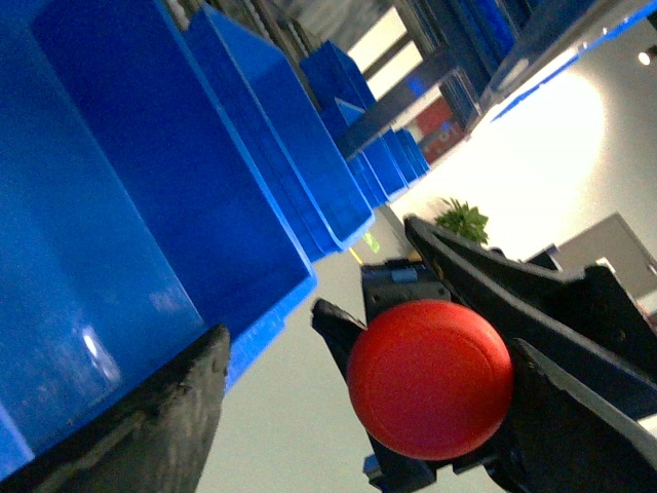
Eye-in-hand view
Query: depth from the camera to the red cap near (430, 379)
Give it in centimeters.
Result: 9.1cm
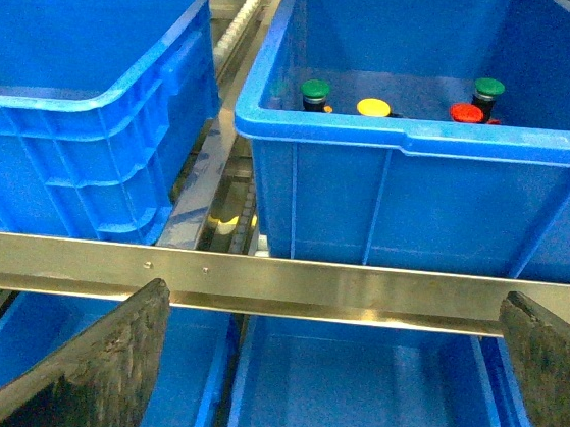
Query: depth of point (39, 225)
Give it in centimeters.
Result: 40.4cm
